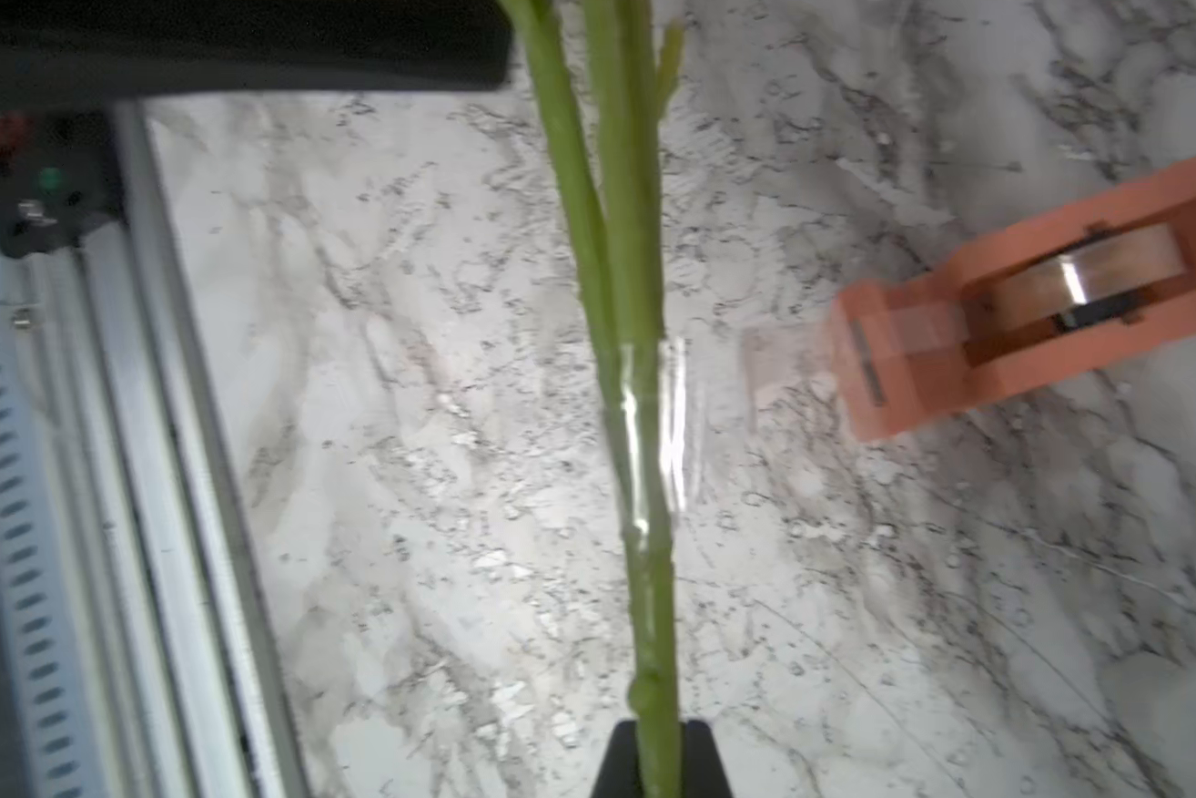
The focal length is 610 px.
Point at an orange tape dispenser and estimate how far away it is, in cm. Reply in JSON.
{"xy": [926, 377], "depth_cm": 18.1}
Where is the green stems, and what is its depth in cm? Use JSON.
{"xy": [649, 624], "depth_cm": 8.8}
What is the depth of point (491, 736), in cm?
25.0
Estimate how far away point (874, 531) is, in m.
0.231
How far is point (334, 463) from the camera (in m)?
0.272
